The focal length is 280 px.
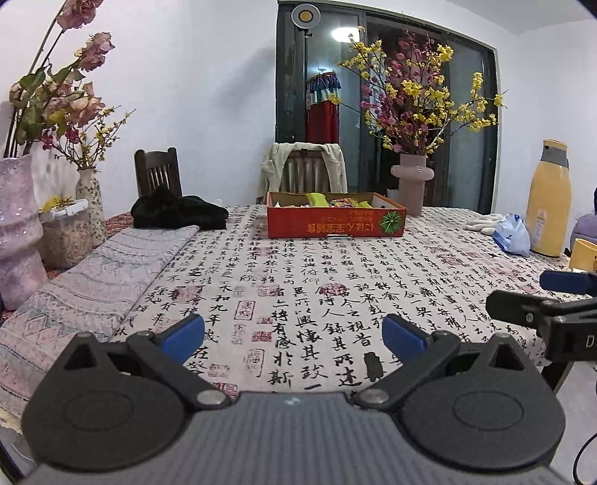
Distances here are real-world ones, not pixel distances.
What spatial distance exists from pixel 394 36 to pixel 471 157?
146.2cm

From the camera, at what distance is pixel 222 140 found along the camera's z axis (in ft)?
6.581

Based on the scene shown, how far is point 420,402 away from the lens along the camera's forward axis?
2.11 inches

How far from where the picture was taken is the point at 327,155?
1611 mm

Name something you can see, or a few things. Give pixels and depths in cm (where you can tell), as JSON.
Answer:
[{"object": "blue bag", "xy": [512, 235], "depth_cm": 52.7}, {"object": "yellow bottle", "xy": [549, 209]}, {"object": "calligraphy-print cloth", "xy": [317, 291], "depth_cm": 39.7}, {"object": "black garment", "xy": [179, 213], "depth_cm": 67.5}, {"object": "red cardboard box", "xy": [336, 224], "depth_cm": 61.7}]

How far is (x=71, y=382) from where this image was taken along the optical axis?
0.050 meters

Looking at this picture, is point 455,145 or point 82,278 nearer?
point 82,278

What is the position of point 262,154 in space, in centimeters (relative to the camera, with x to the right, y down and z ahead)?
(-25.3, -74.2, 213.2)

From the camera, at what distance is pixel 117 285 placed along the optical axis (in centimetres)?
37.8

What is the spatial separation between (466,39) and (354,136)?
5.930ft

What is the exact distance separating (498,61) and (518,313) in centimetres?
344.0

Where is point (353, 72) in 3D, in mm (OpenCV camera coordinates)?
(534, -1569, 2098)

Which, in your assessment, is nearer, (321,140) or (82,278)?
(82,278)

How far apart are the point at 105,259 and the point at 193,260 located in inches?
7.25

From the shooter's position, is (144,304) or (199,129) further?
(199,129)

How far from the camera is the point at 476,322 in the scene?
11.96 inches

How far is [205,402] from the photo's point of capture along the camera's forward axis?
2.22 inches

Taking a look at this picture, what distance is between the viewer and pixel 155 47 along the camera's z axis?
0.940 meters
